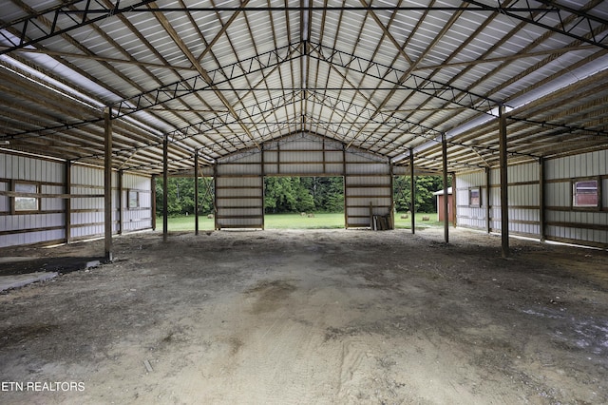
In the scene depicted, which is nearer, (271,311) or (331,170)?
(271,311)

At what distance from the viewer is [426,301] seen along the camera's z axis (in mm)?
5734

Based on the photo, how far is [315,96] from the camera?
50.6 ft

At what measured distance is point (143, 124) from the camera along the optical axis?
1337 centimetres

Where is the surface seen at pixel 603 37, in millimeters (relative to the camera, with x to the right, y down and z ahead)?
(6258, -3441, 6141)

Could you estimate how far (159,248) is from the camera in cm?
1298

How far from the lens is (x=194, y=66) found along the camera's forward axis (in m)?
8.69

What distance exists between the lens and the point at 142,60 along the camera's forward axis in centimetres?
859

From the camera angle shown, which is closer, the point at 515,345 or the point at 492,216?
the point at 515,345

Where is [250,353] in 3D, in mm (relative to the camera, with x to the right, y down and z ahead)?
(-694, 1947, 3803)

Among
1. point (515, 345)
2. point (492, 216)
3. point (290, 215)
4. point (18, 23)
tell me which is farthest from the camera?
point (290, 215)

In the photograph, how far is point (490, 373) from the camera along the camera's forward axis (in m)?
3.33

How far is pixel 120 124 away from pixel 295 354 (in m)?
11.6

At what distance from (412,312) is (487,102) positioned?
9248 millimetres

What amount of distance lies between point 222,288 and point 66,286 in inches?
150

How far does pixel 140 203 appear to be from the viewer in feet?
72.7

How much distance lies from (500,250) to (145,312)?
12587 mm

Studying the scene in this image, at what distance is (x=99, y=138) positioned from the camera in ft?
43.3

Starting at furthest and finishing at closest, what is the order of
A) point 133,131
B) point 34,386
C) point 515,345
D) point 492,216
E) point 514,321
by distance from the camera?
point 492,216
point 133,131
point 514,321
point 515,345
point 34,386

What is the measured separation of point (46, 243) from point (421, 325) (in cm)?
1749

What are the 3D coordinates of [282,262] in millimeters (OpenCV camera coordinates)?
(-705, 1989, 9695)

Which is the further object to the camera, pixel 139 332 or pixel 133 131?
pixel 133 131

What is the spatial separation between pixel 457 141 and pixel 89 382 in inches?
650
